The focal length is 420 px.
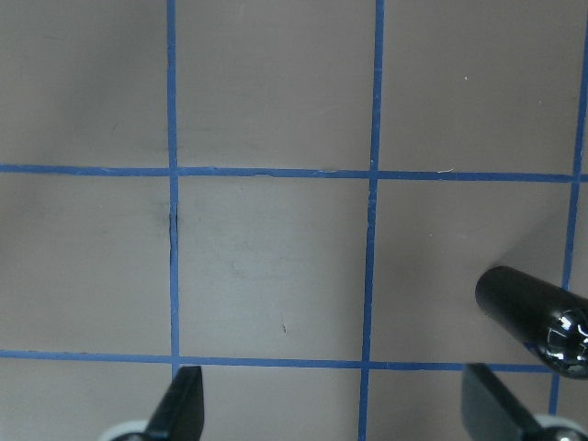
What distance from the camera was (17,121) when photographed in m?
0.51

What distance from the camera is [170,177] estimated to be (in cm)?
51.4

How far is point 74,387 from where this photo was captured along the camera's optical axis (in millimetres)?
548

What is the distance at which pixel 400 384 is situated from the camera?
0.54 meters

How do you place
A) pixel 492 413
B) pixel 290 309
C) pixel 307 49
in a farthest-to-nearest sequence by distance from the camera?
pixel 290 309, pixel 307 49, pixel 492 413

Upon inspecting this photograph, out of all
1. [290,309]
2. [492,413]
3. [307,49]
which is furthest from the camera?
[290,309]

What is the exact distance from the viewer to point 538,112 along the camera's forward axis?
0.50m

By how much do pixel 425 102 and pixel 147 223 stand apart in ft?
1.20

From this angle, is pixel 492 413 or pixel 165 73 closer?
pixel 492 413

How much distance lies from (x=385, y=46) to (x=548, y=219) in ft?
0.94

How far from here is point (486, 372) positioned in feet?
0.45

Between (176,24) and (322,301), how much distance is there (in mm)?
373

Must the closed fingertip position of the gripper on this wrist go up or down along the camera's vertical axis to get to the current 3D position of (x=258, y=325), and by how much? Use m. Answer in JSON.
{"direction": "down", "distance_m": 0.075}

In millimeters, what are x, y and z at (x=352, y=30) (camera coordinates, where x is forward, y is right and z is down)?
(491, 63, -219)

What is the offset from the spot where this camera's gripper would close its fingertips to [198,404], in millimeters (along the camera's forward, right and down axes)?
(-22, -44, 2)

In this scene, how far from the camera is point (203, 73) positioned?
19.66 inches

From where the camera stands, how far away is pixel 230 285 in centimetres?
52.9

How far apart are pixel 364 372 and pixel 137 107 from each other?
1.406 feet

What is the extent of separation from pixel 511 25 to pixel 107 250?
550mm

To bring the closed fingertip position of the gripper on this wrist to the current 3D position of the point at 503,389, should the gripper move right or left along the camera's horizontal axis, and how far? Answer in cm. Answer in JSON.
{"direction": "right", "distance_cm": 4.9}

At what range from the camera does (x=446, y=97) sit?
1.633 feet

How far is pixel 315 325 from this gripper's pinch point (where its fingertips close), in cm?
37.9

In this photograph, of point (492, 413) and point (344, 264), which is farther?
point (344, 264)

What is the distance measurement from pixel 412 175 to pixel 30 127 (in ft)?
1.52

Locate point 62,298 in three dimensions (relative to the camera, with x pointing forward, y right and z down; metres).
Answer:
(0.534, -0.297, 0.099)

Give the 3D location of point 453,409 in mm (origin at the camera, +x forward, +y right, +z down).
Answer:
(542, 198, 242)

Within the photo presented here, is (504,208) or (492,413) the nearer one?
(492,413)
